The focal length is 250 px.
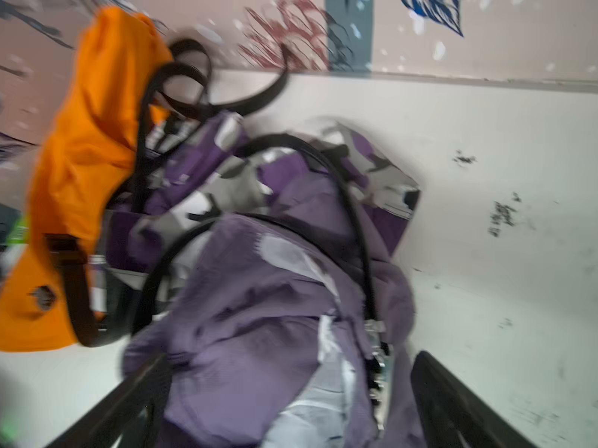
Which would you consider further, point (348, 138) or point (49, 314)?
point (49, 314)

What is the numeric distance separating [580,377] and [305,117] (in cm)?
46.5

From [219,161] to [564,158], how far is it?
47.8cm

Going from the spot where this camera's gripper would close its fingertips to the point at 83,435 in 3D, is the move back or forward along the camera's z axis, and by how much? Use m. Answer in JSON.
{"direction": "back", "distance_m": 0.037}

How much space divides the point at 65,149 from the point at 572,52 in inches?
31.02

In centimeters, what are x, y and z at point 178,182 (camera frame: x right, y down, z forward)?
(-17.8, -5.7, 36.4)

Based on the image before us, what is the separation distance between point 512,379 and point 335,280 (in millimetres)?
225

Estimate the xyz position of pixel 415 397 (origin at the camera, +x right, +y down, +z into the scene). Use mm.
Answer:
(43, 59, 95)

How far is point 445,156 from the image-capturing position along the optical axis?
37.9 centimetres

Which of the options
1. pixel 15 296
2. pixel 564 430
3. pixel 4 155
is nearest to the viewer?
pixel 564 430

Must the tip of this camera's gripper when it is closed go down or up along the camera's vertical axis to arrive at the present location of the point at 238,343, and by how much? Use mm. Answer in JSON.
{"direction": "down", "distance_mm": 51}

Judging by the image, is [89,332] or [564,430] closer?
[564,430]

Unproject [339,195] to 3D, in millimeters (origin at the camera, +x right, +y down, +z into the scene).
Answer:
(44, -29, 281)

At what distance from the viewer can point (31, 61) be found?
50.4 cm

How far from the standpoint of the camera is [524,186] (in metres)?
0.343

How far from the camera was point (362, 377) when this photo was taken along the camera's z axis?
0.679ft

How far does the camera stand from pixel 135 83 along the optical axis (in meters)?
0.393

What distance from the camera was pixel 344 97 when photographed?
457 mm

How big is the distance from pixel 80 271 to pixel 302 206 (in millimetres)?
378

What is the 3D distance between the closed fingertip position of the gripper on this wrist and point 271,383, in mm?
149

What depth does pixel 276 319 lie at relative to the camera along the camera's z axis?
0.249m

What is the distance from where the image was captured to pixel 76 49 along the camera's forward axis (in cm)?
56.7

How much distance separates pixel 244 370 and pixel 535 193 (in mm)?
404

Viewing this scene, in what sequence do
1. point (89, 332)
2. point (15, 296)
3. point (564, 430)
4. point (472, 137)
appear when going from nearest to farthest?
point (564, 430)
point (89, 332)
point (472, 137)
point (15, 296)

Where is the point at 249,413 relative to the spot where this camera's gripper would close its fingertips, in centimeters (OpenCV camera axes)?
(-4.0, 10.1, 12.0)

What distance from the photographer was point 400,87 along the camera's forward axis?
17.37 inches

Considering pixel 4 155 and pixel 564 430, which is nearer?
pixel 564 430
